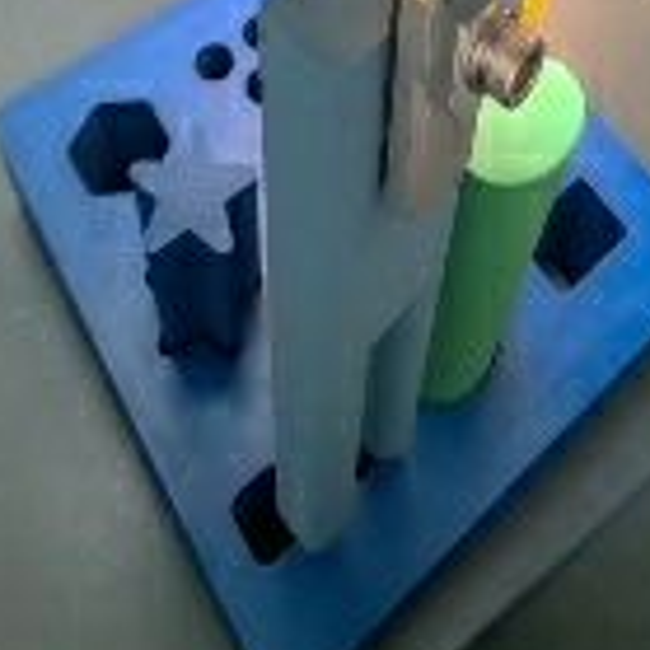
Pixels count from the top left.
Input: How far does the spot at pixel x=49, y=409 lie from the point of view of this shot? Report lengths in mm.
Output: 322 mm
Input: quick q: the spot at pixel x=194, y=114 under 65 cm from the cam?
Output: yes
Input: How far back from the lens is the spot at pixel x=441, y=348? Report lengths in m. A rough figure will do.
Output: 0.25 m
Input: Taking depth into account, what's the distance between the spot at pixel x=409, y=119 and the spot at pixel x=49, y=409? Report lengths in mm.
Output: 247 mm
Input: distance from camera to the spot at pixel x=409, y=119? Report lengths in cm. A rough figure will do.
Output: 12 cm
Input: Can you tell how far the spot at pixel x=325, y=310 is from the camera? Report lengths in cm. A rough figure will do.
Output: 16 cm
